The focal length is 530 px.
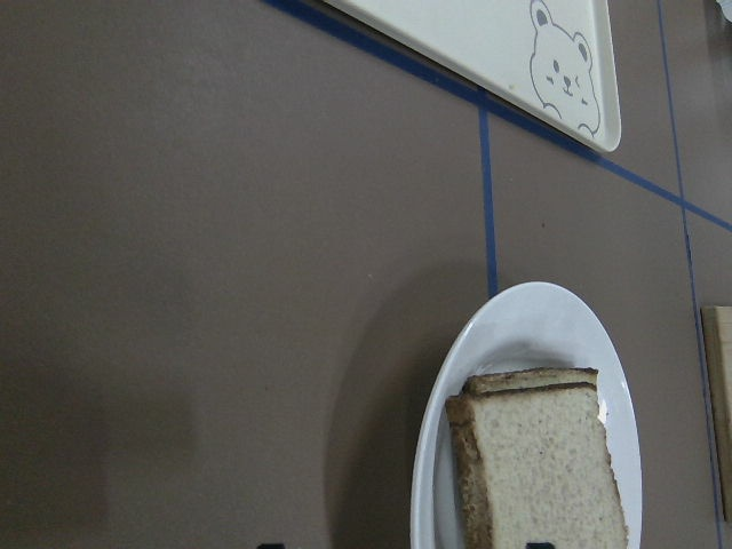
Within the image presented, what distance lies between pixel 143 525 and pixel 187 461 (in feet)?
0.08

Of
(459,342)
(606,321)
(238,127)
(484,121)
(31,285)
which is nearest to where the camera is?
(31,285)

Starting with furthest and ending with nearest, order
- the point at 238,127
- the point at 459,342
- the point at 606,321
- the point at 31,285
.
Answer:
the point at 606,321
the point at 459,342
the point at 238,127
the point at 31,285

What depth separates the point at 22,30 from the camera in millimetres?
170

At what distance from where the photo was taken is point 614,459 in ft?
1.12

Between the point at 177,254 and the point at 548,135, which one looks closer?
the point at 177,254

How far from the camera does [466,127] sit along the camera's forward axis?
1.084 feet

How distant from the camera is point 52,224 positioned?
0.17m

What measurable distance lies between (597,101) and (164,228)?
418mm

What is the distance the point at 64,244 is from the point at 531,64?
0.35 m

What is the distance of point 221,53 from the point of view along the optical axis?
0.716ft

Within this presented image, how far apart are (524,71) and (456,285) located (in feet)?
0.61

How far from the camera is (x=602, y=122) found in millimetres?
471

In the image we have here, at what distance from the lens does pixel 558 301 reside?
1.019 ft

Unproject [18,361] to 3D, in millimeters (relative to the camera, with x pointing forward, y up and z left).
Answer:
(158, -25, 104)

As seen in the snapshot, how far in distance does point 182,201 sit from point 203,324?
0.153 feet

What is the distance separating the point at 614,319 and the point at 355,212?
295 millimetres

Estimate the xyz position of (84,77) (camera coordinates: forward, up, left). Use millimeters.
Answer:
(181, 68, 96)

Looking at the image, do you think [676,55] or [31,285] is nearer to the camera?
[31,285]

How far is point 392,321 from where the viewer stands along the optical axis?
0.879 feet

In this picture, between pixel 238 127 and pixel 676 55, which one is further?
pixel 676 55

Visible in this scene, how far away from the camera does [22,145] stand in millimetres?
166

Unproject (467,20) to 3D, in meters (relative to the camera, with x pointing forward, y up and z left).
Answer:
(0.344, 0.167, -0.065)
